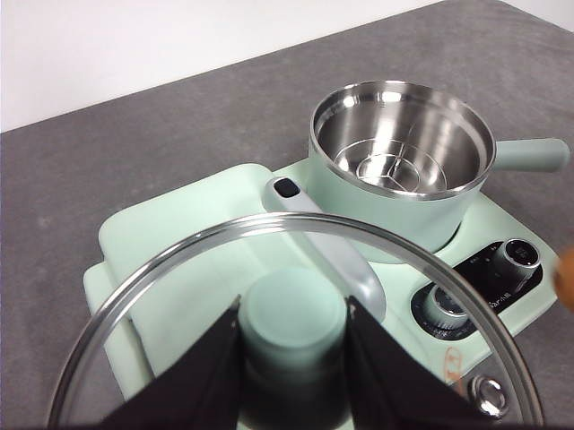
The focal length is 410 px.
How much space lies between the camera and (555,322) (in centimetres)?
38.9

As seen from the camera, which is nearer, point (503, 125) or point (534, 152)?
point (534, 152)

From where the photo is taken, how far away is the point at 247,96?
0.627 metres

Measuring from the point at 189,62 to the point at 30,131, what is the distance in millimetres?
250

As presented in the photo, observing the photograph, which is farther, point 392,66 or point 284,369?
point 392,66

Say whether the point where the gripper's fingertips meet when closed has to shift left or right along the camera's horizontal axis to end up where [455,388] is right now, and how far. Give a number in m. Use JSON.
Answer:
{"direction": "right", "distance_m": 0.116}

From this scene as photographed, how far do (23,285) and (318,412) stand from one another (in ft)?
1.333

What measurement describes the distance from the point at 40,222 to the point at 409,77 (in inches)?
22.43

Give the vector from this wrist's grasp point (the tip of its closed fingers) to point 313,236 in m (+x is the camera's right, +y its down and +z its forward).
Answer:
(0.014, -0.014, 0.180)

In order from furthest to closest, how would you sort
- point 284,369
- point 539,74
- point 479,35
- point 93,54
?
point 479,35, point 539,74, point 93,54, point 284,369

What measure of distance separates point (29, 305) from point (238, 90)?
1.337 feet

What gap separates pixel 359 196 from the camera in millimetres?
317

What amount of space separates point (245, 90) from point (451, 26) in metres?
0.447

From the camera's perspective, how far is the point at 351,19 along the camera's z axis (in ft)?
2.517

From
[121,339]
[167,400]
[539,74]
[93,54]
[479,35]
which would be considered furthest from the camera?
[479,35]

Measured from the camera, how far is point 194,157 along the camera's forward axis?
53.2 centimetres

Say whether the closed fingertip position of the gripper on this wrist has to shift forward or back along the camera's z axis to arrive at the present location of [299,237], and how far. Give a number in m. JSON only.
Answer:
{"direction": "forward", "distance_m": 0.213}

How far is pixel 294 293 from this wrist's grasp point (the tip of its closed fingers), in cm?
1.5

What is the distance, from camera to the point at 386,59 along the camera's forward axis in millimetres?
710

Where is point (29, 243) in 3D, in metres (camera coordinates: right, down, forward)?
(-0.284, 0.030, 0.439)

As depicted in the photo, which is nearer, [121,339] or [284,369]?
[284,369]

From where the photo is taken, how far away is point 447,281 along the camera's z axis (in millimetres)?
164

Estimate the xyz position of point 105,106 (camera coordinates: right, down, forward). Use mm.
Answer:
(-278, -162, 605)

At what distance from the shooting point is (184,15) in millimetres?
594

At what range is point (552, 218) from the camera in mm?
477

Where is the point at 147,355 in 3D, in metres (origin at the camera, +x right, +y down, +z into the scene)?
(-0.099, 0.095, 0.278)

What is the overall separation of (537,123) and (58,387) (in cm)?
66.4
